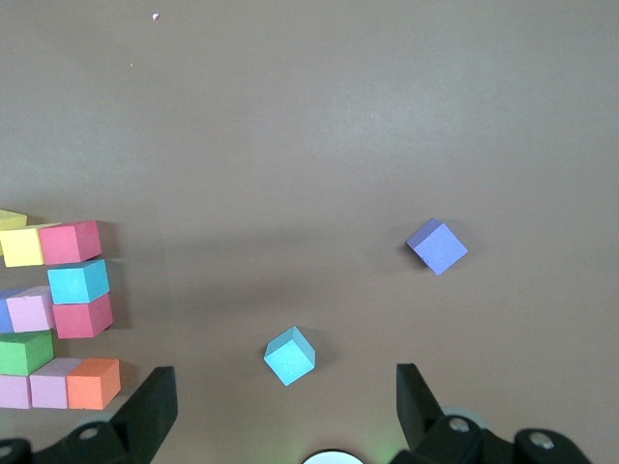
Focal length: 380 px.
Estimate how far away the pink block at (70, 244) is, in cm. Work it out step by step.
Actual size ≈ 6.2 cm
Opposite edges: (67, 224), (73, 262)
Apparent size = √((73 − 67)² + (262 − 224)²) = 38 px
Depth = focal length × actual size ÷ apparent size = 380 × 6.2 ÷ 38 = 62.0 cm
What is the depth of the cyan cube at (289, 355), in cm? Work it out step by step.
Actual size ≈ 7.8 cm
Opposite edges: (275, 337), (304, 374)
Apparent size = √((304 − 275)² + (374 − 337)²) = 47 px
Depth = focal length × actual size ÷ apparent size = 380 × 7.8 ÷ 47 = 63.1 cm
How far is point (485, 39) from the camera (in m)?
0.56
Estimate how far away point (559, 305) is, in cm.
63.3
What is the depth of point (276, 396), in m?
0.69
